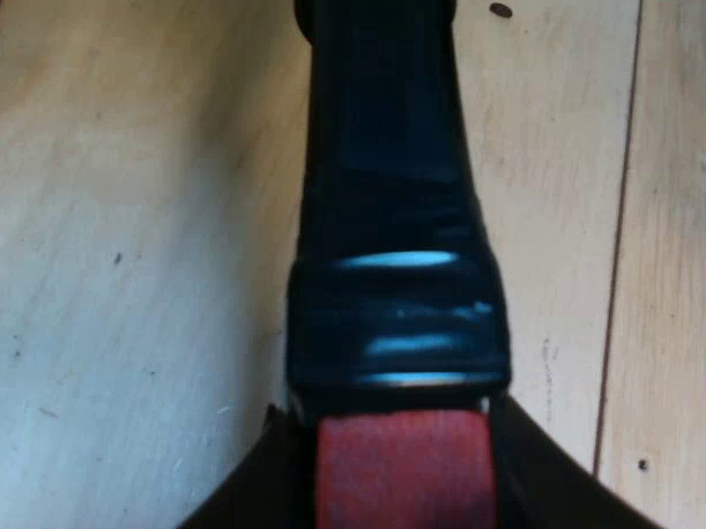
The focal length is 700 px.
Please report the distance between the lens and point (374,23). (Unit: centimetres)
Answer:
10.5 cm
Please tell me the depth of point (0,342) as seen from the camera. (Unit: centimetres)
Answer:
22.3 cm
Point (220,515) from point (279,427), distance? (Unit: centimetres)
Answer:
2.1 cm
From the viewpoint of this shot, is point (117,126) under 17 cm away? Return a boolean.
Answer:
false
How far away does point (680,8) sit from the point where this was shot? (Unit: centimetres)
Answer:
32.0 cm
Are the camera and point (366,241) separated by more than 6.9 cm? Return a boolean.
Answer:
true
